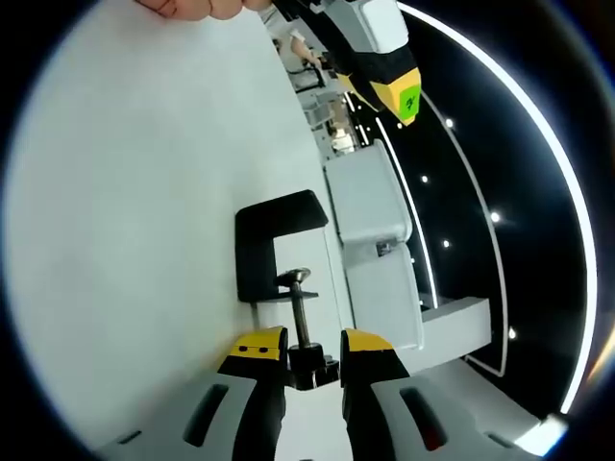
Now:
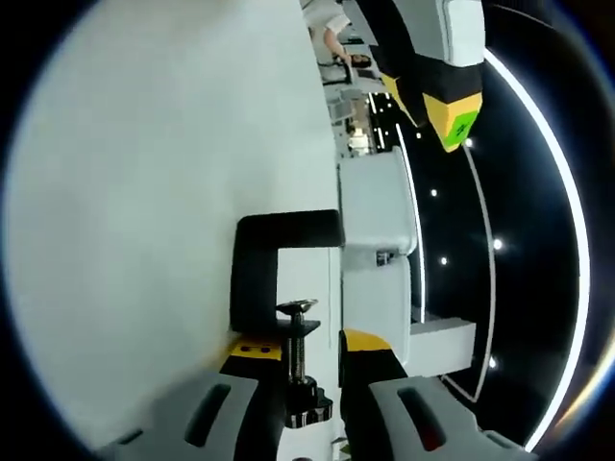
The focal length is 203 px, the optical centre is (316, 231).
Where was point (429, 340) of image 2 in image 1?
[443, 324]
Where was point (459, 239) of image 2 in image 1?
[457, 220]
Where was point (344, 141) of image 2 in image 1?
[328, 144]
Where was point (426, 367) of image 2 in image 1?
[444, 351]
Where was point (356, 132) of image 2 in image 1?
[338, 133]
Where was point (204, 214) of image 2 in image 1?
[206, 209]
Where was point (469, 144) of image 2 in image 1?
[451, 126]
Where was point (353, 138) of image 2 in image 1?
[336, 140]
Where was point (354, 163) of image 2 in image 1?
[338, 162]
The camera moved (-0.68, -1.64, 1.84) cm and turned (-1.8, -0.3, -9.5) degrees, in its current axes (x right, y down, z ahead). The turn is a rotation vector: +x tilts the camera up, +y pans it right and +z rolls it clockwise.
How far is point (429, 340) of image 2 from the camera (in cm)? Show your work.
Match in image 1: (443, 324)
Lens distortion: too large to triangulate
Depth by eye ≈ 217.5 cm
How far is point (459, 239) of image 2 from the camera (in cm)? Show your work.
Match in image 1: (457, 220)
Lens distortion: too large to triangulate
Depth by eye ≈ 313.9 cm
